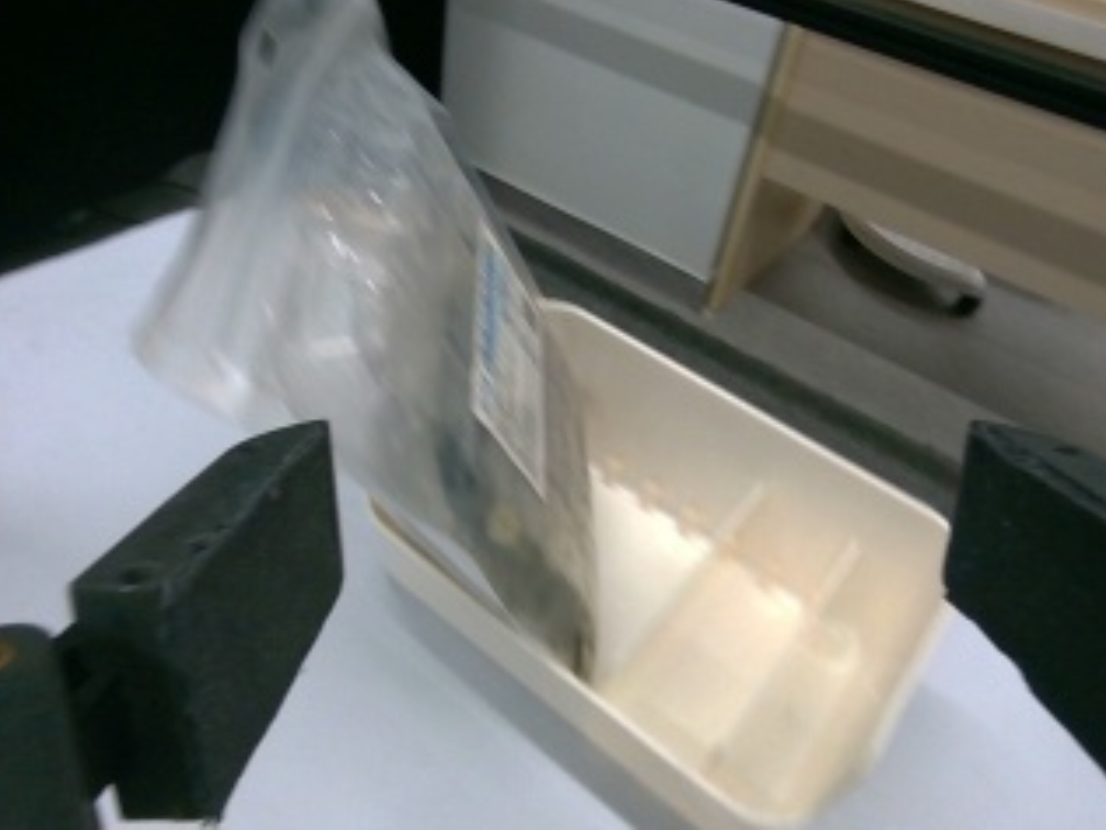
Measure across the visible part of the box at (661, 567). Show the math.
Real size ≈ 17.2 cm
Opposite edges: (556, 750), (752, 410)
Size in pixels = √((752 - 556)² + (750 - 410)²) = 392 px
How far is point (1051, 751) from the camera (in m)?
0.345
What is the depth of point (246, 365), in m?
0.162
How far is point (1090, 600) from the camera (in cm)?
7.3
